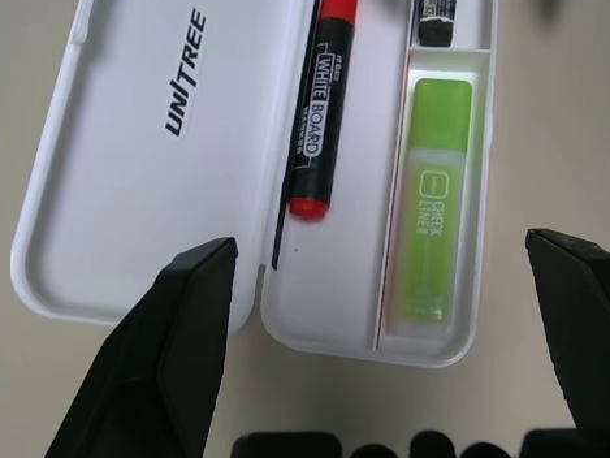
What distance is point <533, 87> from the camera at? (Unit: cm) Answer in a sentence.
In this image, the depth of point <533, 87> is roughly 22.7 cm.
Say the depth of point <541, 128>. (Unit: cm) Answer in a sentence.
The range from the camera to point <541, 128> is 22.2 cm.
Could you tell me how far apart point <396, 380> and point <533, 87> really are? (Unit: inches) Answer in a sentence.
The vector from point <396, 380> to point <533, 87> has a length of 5.7 in.
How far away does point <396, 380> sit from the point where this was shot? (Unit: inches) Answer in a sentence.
In camera coordinates, point <396, 380> has a depth of 8.0 in.
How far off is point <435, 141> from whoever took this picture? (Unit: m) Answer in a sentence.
The distance from the camera to point <435, 141> is 0.214 m.
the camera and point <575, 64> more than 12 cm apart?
yes
